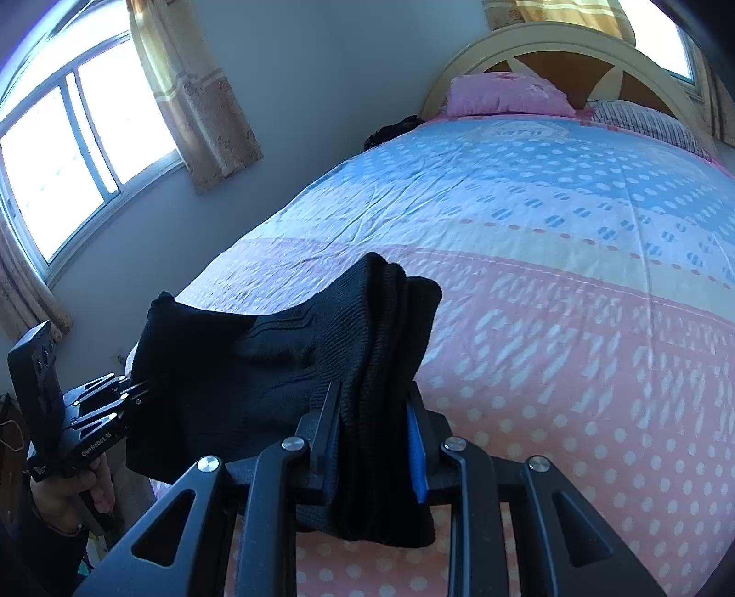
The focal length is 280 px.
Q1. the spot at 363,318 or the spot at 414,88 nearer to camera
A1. the spot at 363,318

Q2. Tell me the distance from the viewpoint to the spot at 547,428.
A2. 151 mm

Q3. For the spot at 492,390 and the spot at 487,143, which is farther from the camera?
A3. the spot at 487,143

